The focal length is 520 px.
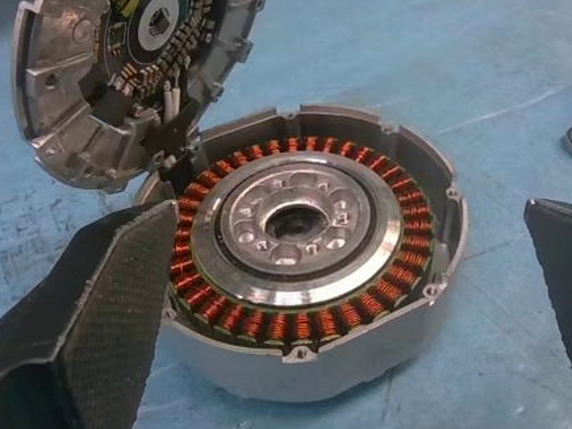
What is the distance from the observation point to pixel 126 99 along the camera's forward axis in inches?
5.38

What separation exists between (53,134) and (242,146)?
0.073m

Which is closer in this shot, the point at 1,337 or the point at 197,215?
the point at 1,337

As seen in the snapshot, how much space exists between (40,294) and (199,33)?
105mm

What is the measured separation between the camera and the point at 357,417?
13.7 cm

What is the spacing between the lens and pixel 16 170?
22.1 centimetres

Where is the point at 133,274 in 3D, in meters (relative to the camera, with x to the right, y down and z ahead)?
(-0.024, 0.009, 0.083)

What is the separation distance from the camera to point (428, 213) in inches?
5.71

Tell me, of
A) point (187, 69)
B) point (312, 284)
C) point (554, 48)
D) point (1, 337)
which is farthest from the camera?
point (554, 48)

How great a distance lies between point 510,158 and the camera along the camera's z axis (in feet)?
0.653

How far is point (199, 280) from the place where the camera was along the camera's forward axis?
0.141 meters

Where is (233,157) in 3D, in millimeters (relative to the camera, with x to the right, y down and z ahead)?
(-18, -19, 173)

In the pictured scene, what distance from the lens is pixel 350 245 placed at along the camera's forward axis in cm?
14.1

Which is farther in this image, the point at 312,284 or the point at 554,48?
the point at 554,48

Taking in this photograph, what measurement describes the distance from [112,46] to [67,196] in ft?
0.329

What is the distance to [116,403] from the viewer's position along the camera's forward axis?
0.248 ft

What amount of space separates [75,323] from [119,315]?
0.013 meters
